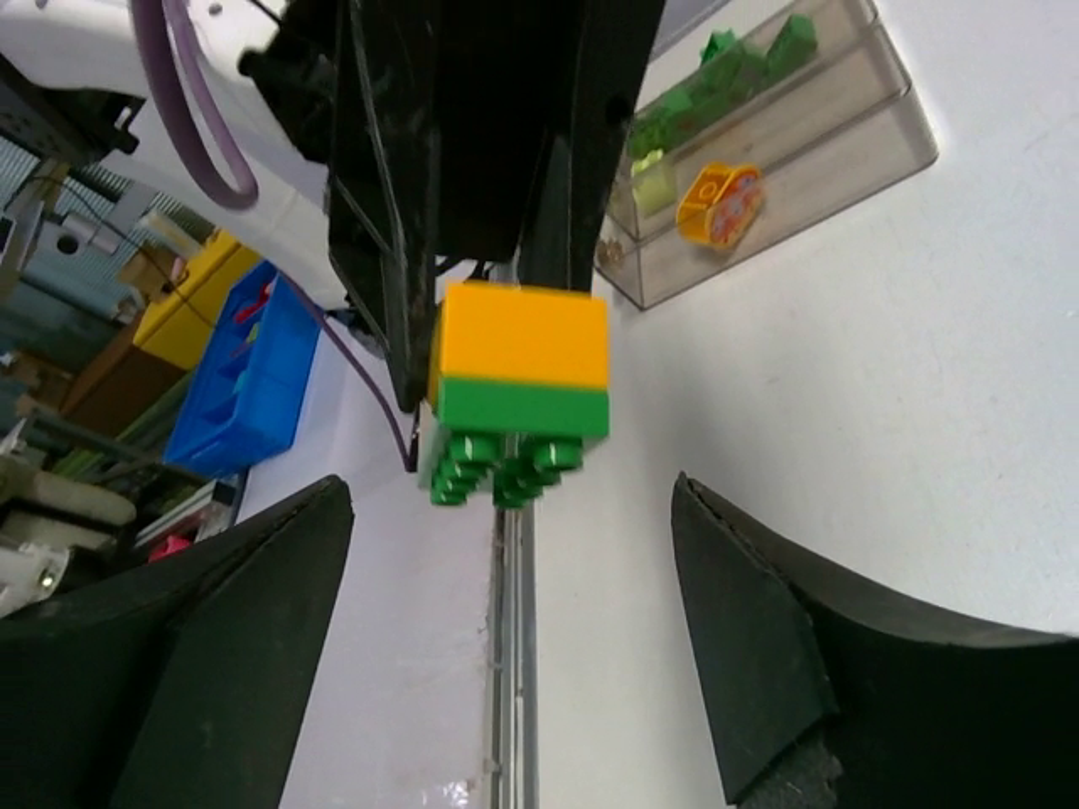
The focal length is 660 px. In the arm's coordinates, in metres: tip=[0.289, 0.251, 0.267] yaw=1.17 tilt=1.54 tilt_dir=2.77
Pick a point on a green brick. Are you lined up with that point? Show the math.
Green brick: at (474, 405)
Spot straight below the gripper: (512, 487)
Gap right in the picture ≈ 0.019 m, after correcting for the viewing angle (in raw pixels, the point is left of the landing spot)
Gap up in the picture ≈ -0.003 m
Picture right, in the arm's axes = (cos(yaw), sin(yaw)) = (cos(1.17), sin(1.17)) = (0.390, 0.921)
Picture up, in the arm's axes = (-sin(yaw), cos(yaw)) = (-0.921, 0.390)
Move = gap right · picture right + gap up · picture up = 0.019 · (0.390, 0.921) + (-0.003) · (-0.921, 0.390) = (0.010, 0.016) m
New position = tip + move = (0.289, 0.251) + (0.010, 0.016) = (0.299, 0.267) m
Distance to move = √(0.010² + 0.016²) = 0.019 m
Lined up (within 0.02 m)? 0.019 < 0.02, so yes
